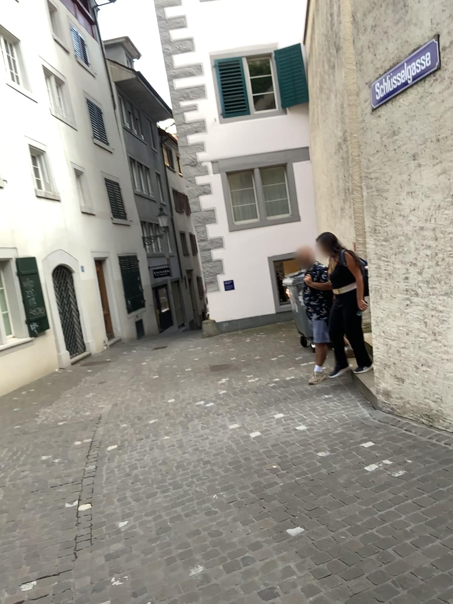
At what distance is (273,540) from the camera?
2.68 meters

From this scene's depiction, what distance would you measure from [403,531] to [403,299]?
186cm

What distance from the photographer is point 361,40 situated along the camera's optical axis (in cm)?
411

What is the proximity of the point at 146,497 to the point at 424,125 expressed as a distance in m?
3.27

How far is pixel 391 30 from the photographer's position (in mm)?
3654

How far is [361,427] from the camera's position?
412cm

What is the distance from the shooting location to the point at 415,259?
3.68m

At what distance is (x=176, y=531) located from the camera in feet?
10.1

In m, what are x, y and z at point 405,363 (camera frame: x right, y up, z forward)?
(1.40, -0.53, 3.92)

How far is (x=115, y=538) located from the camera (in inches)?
125

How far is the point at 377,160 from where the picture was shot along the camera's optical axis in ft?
13.1

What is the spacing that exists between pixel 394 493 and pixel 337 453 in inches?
32.8

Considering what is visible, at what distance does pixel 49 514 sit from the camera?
12.4 ft

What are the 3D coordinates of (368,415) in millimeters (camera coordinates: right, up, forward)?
(1230, -1033, 4344)

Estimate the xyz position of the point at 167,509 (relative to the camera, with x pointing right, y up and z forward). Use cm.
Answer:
(-39, -145, 340)

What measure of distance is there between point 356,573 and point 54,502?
2.67m
